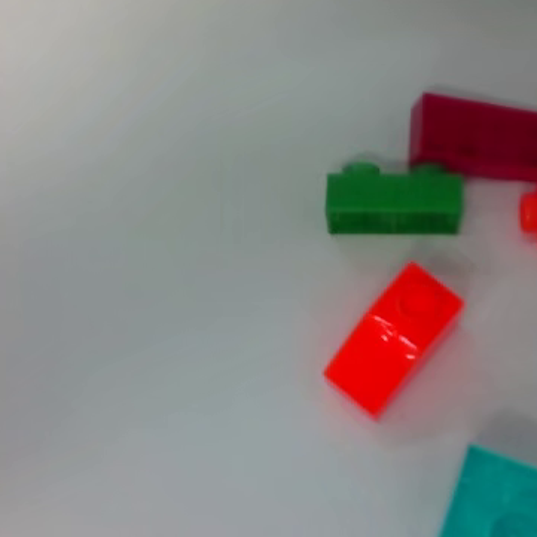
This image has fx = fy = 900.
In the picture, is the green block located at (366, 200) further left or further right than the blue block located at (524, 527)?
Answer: left
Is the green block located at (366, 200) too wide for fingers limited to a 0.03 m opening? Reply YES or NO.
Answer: NO
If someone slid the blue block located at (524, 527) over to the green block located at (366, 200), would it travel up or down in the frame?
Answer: up
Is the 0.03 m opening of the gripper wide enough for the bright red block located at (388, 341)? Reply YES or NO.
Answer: YES
